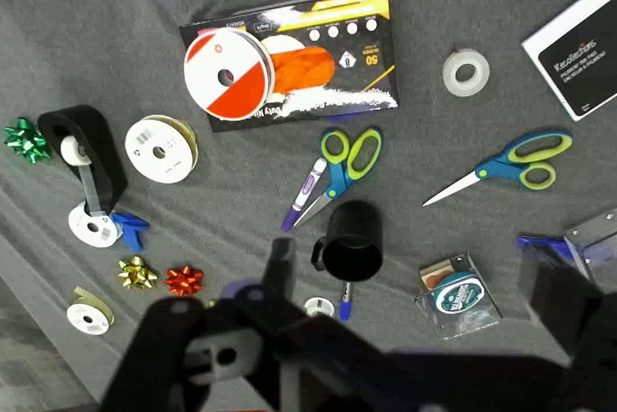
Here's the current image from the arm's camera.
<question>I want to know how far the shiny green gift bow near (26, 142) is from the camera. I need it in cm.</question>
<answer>64.5 cm from the camera.</answer>
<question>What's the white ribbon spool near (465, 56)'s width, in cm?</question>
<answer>About 5.7 cm across.</answer>
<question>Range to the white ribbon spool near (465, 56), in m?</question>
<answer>The depth is 0.519 m.</answer>
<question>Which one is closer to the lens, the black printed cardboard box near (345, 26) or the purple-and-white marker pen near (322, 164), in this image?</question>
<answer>Should be the black printed cardboard box.</answer>
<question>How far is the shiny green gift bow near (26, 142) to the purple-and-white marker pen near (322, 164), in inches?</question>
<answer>That's roughly 17.8 in.</answer>
